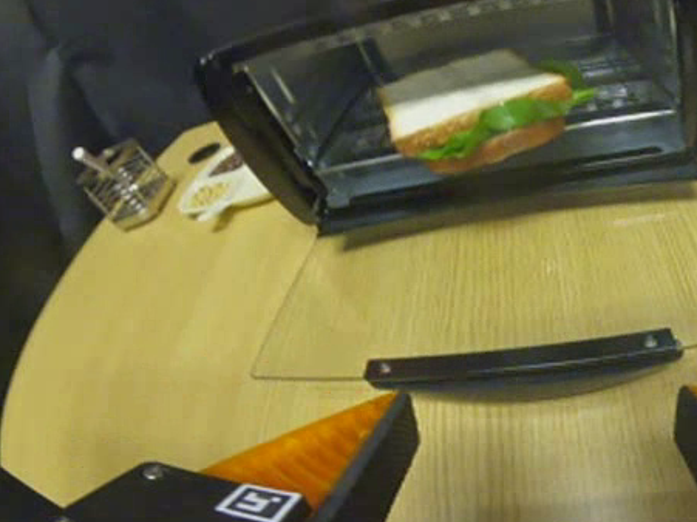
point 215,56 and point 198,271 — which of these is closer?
point 215,56

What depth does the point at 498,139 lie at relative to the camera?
0.867 ft

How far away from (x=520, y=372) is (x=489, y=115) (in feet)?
0.517

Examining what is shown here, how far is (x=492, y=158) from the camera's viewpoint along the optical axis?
0.273 metres

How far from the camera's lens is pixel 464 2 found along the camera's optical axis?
0.773 ft

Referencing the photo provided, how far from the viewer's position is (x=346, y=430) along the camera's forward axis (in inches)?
5.23

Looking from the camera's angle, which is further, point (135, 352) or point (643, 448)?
point (135, 352)

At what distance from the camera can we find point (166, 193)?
2.201 ft

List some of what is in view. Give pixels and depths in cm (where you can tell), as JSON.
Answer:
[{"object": "door handle", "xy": [524, 362], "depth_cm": 21.5}, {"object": "sandwich", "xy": [478, 108], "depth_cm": 26.1}, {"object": "glass door", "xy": [529, 278]}]

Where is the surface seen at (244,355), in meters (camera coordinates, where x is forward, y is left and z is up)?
(0.361, 0.079, -0.077)

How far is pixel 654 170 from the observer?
27.0 centimetres

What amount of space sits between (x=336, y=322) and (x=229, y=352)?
94 mm

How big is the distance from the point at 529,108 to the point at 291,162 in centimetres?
17.7

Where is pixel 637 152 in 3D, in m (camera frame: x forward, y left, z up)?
(0.277, -0.180, 0.081)

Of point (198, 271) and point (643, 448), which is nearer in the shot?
point (643, 448)

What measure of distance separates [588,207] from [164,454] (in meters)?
0.365

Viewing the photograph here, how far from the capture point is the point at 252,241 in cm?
47.1

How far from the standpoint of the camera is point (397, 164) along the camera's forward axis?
14.72 inches
